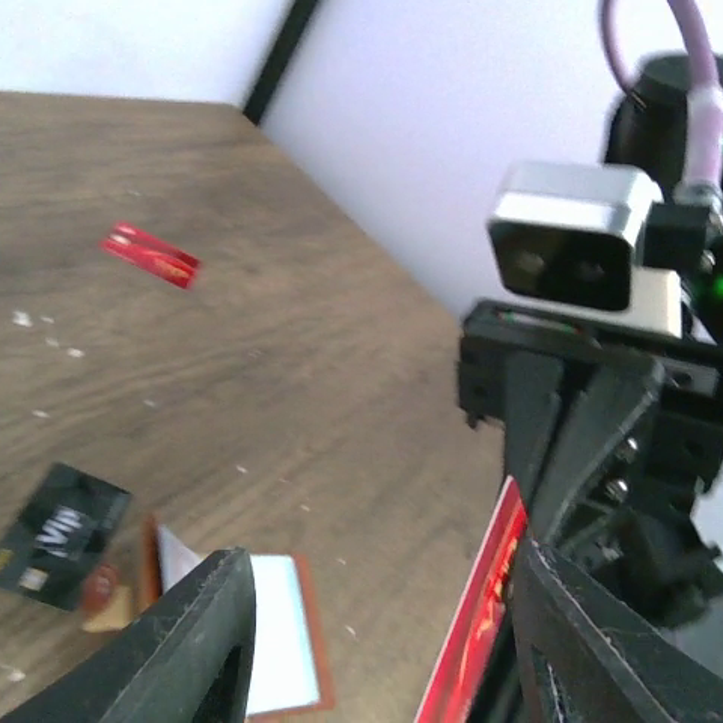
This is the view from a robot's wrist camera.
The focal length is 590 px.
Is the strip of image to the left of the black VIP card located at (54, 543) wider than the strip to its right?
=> no
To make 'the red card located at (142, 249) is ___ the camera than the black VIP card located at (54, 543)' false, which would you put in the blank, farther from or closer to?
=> closer to
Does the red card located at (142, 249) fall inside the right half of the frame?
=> no
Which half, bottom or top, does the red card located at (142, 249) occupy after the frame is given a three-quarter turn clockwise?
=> bottom
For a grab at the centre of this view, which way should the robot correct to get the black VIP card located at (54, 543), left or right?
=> left
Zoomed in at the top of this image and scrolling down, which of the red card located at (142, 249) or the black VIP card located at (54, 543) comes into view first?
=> the red card
